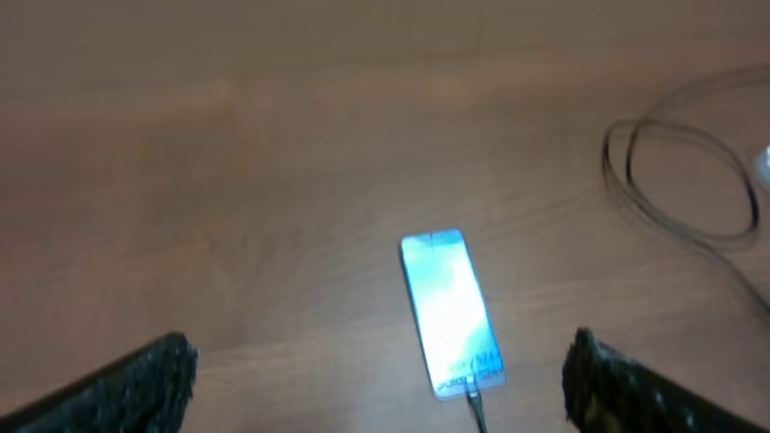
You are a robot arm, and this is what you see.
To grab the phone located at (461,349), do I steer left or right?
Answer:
right
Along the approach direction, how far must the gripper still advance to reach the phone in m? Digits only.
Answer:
0.224
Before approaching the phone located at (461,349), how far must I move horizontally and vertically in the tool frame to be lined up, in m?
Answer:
right 0.076, down 0.221
